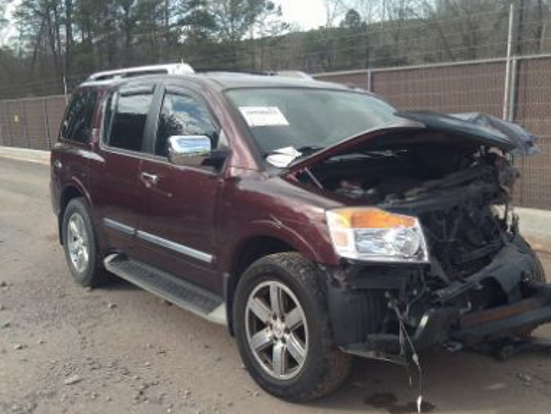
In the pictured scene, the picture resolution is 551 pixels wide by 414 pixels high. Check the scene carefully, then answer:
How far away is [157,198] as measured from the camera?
4.84m

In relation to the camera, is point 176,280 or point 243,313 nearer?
point 243,313

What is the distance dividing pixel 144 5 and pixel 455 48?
32247 millimetres

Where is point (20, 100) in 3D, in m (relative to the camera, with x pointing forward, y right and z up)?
(24.68, -9.49, 3.95)

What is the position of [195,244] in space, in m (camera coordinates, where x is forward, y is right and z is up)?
(4.48, -0.55, -0.26)

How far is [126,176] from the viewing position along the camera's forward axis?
17.4 feet

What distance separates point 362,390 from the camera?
12.8 feet

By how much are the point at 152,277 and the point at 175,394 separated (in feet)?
4.36

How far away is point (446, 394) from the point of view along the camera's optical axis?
12.4 ft

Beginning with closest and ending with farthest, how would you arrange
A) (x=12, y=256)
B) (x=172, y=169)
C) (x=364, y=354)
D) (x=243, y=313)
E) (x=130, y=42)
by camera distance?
1. (x=364, y=354)
2. (x=243, y=313)
3. (x=172, y=169)
4. (x=12, y=256)
5. (x=130, y=42)

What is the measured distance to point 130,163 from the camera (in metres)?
5.25

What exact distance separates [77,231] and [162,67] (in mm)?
1869

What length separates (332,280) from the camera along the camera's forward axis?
343cm

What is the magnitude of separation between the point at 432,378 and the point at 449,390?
0.58ft

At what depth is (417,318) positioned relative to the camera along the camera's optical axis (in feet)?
11.0

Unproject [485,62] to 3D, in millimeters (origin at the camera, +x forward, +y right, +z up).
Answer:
(8616, 2775, 1897)

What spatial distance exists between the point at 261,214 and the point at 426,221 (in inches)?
37.6

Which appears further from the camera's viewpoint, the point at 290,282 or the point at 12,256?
the point at 12,256

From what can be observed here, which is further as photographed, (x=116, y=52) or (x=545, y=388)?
(x=116, y=52)

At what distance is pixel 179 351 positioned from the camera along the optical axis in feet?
15.0

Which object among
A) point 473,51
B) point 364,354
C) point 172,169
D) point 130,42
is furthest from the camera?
point 130,42

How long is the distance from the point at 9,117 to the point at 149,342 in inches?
947

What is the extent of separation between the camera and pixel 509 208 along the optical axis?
466 cm
